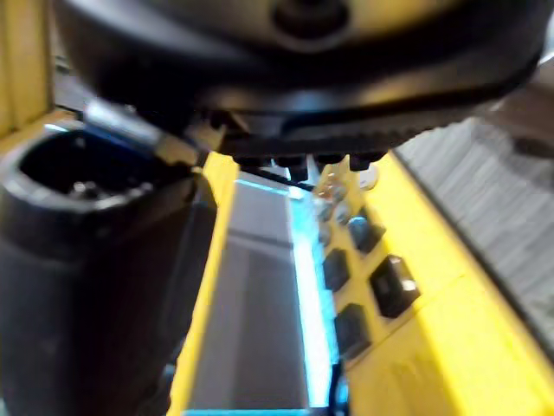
which is deeper the point at (462, 191) or the point at (18, 334)
the point at (462, 191)

Please report the distance between the lens and the point at (409, 228). Don't use digits.
sixty-eight centimetres

Distance to the point at (441, 309) exceeds distance to the point at (247, 114) by how much? Don't use digits.
forty-eight centimetres

Find out if the point at (395, 208) is farther than 44 centimetres from the camera
yes

